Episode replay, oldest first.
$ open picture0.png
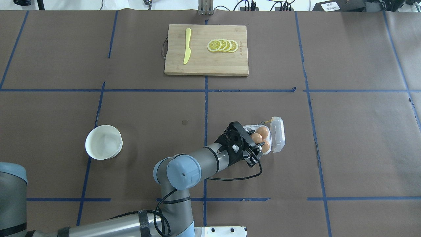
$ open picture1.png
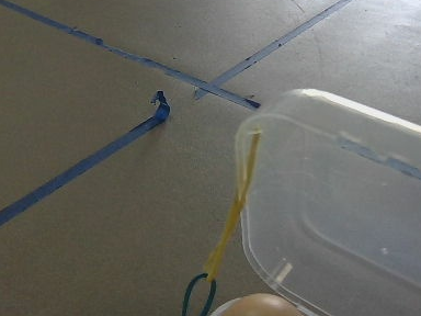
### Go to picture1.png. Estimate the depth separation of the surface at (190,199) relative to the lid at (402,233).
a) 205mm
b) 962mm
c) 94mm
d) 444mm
c

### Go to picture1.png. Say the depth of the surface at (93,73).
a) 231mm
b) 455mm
b

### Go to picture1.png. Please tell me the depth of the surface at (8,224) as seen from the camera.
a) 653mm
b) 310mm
b

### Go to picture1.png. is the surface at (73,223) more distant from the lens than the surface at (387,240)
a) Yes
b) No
a

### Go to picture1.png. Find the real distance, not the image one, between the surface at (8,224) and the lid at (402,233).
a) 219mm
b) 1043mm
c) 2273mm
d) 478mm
a

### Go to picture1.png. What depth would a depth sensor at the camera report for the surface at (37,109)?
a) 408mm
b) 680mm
a

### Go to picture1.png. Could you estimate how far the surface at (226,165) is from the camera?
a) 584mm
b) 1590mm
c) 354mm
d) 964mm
c

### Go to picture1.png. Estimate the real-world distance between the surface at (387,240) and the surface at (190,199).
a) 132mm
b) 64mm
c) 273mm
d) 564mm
a

